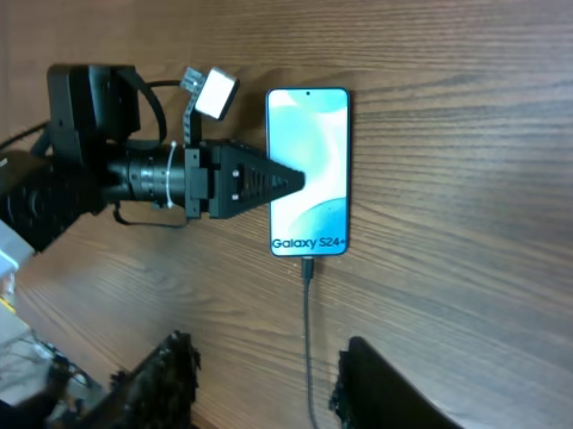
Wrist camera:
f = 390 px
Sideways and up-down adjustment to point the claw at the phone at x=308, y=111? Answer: The move is 2.9 centimetres right and 0.8 centimetres up.
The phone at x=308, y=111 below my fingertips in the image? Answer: No.
